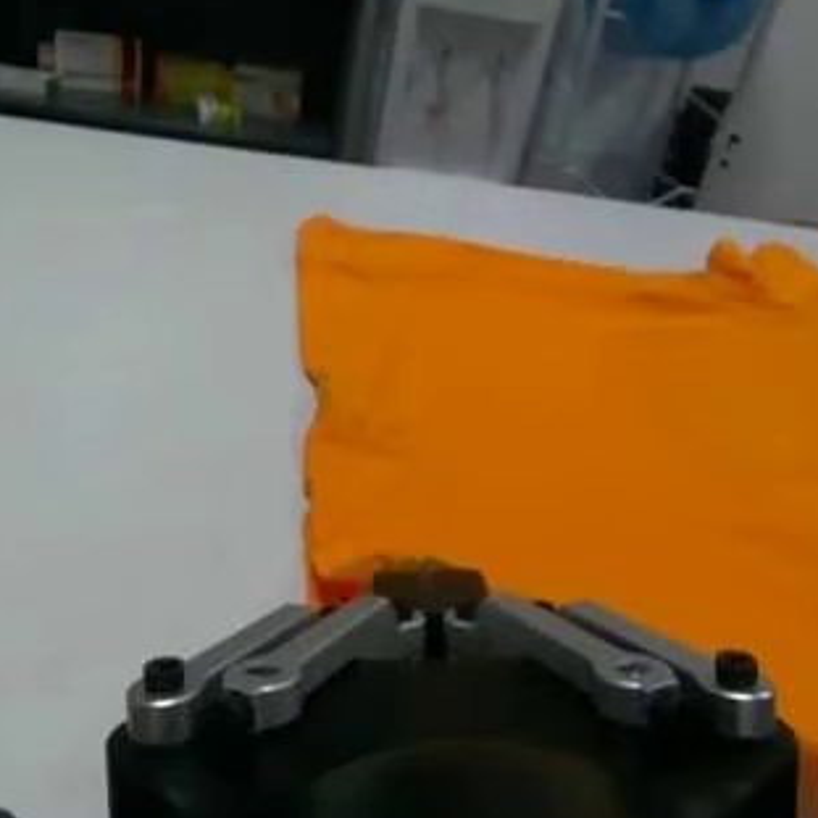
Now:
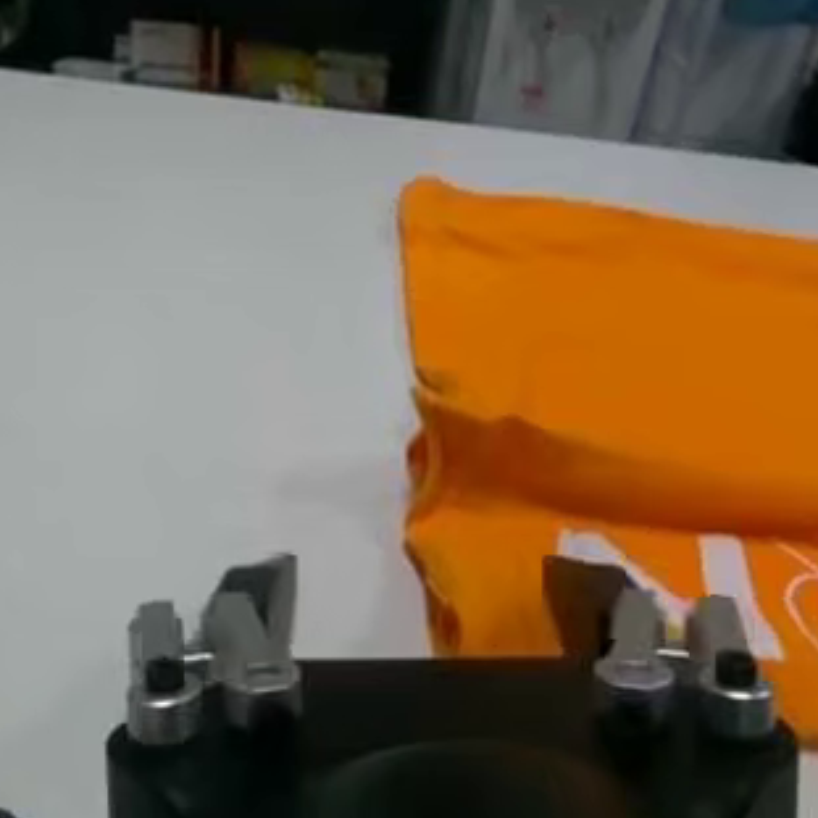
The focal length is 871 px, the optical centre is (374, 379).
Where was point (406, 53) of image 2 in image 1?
[318, 74]
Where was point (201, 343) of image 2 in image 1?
[147, 350]
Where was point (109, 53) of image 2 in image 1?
[33, 61]
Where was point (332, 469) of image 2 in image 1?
[243, 438]
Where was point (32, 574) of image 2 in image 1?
[44, 505]
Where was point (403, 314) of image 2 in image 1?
[297, 328]
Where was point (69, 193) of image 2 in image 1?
[35, 228]
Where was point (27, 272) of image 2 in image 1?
[10, 295]
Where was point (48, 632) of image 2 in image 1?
[58, 539]
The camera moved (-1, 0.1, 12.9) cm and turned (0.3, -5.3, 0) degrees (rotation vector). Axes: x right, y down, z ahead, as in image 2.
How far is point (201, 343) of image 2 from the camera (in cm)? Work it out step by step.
In image 1: (147, 350)
Lens distortion: small
Without the rotation = (147, 350) rotated by (-0.3, 5.3, 0) degrees = (231, 355)
Shift in x = 231 − 201 = 30 px
Pixels from centre = 231 − 374 = -143 px
Depth = (focal length × move right − pixels from centre × move ahead) / shift = (871 × (-1) − (-143) × 12.9) / 30 = (-871 − (-1844.7)) / 30 = 973.7 / 30 = 32.5 cm
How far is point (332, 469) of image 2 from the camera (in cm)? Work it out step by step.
In image 1: (243, 438)
Lens distortion: small
Without the rotation = (243, 438) rotated by (-0.3, 5.3, 0) degrees = (324, 442)
Shift in y = 442 − 469 = -27 px
Pixels from centre = 442 − 379 = 63 px
Depth = (focal length × move down − pixels from centre × move ahead) / shift = (871 × 0.1 − 63 × 12.9) / (-27) = (87.1 − 812.7) / (-27) = -725.6 / (-27) = 26.9 cm
